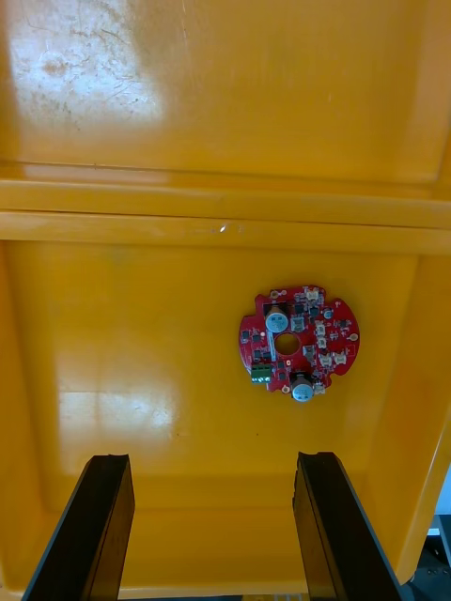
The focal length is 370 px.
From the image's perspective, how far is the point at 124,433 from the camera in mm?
314

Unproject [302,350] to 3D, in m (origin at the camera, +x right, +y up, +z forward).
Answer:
(0.066, -0.046, 0.285)

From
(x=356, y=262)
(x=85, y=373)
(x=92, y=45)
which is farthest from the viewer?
(x=85, y=373)

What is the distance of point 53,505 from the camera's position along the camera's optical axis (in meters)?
0.339

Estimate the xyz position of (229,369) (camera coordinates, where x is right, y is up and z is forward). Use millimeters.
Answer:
(11, -63, 298)

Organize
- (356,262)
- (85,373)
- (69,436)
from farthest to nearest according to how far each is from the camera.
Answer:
(69,436) → (85,373) → (356,262)

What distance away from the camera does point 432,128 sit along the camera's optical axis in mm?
244

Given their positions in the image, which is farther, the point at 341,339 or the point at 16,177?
the point at 341,339

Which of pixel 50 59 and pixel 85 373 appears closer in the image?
pixel 50 59

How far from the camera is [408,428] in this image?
0.286 m

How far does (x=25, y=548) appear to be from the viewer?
1.027 ft

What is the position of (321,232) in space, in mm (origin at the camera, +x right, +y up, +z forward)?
(56, 32, 197)

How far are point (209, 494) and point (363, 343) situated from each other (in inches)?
7.87

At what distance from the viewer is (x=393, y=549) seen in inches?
12.16

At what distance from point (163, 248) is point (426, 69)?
0.205 meters

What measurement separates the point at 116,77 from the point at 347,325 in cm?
22.7

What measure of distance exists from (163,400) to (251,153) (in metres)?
0.202

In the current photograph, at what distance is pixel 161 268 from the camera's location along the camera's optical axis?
0.266 metres

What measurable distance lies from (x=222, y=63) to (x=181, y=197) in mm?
101

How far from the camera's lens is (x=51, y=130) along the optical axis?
0.758 feet

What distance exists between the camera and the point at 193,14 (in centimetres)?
21.4

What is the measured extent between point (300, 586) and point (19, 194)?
369mm
